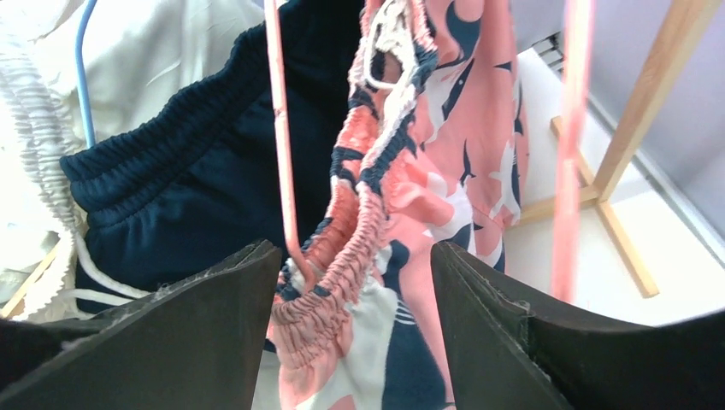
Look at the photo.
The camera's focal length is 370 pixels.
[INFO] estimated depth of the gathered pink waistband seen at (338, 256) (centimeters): 16.8
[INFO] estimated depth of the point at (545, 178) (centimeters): 54.3
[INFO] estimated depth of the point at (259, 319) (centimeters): 12.2
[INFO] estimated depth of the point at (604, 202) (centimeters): 48.3
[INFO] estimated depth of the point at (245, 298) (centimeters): 10.8
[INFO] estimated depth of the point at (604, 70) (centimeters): 55.0
